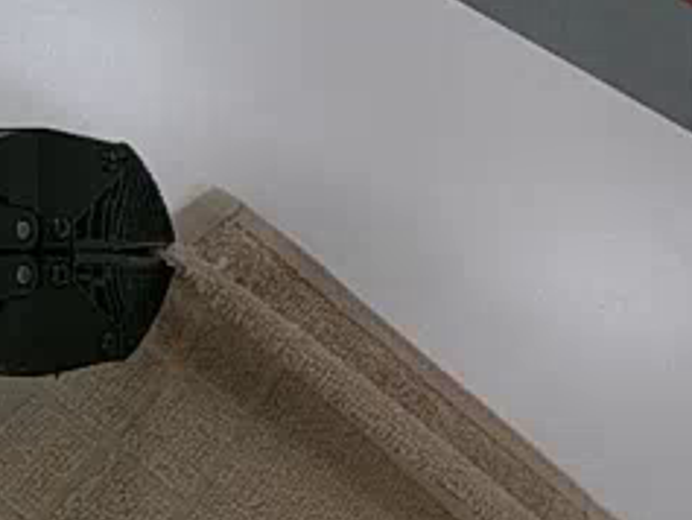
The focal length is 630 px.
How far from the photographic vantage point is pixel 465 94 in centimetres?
30.6

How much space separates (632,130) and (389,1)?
14.7cm

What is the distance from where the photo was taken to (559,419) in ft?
0.837

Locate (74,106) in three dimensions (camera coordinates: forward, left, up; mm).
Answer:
(242, 102, 58)

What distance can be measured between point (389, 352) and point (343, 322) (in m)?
0.021

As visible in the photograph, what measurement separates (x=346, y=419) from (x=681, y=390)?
0.161 metres

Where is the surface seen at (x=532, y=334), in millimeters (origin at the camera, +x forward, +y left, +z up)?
(266, -80, -32)

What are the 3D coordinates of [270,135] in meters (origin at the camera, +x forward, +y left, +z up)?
(0.263, 0.031, 0.051)

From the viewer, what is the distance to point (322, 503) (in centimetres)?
22.4

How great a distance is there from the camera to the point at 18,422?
206 mm

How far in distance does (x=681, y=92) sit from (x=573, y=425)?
1739mm

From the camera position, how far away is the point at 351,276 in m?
0.251

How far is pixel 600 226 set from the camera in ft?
0.987

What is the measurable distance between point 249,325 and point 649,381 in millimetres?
180

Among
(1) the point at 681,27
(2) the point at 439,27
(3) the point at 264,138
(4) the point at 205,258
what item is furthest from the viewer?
(1) the point at 681,27

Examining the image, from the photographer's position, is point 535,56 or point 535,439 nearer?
point 535,439

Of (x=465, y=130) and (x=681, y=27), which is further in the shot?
(x=681, y=27)

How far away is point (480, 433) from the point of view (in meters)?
0.240

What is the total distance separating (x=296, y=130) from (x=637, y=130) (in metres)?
0.192

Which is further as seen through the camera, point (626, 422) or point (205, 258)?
point (626, 422)

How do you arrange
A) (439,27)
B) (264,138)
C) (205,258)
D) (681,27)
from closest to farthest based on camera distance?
(205,258) → (264,138) → (439,27) → (681,27)

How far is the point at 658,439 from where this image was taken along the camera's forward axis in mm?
266

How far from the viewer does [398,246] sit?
10.34 inches
